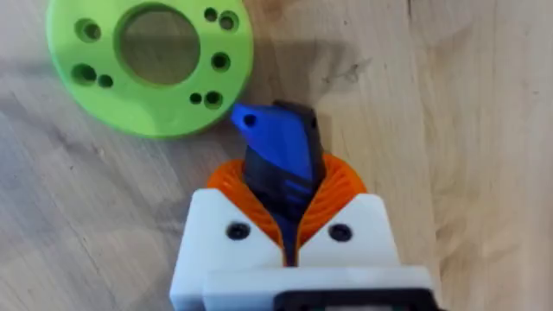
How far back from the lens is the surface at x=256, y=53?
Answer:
About 184 mm.
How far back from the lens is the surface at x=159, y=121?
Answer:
About 162 mm.
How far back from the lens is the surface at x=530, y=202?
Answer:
About 292 mm.
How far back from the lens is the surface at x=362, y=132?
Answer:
About 220 mm.
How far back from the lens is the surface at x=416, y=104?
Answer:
About 227 mm.
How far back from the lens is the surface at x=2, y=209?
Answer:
About 168 mm.
